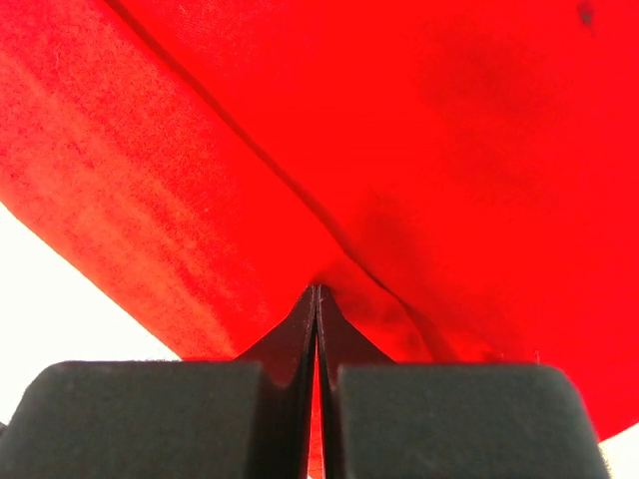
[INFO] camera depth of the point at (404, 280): 14 centimetres
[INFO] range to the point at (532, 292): 12 centimetres
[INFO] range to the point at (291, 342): 9 centimetres
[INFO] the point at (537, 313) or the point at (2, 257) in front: the point at (537, 313)
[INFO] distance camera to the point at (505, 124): 10 centimetres
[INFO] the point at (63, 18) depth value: 12 centimetres
